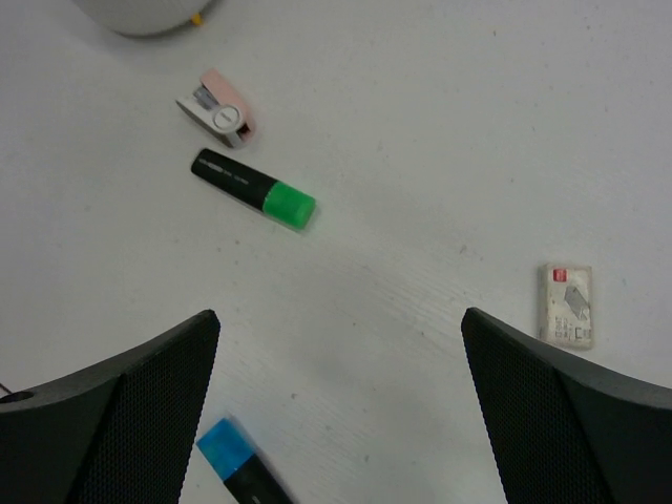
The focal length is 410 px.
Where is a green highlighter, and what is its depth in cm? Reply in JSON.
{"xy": [250, 186], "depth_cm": 31.2}
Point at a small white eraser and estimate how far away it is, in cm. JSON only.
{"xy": [565, 317], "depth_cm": 27.0}
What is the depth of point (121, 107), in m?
0.359
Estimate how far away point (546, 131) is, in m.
0.314
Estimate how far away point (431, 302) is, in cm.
29.6
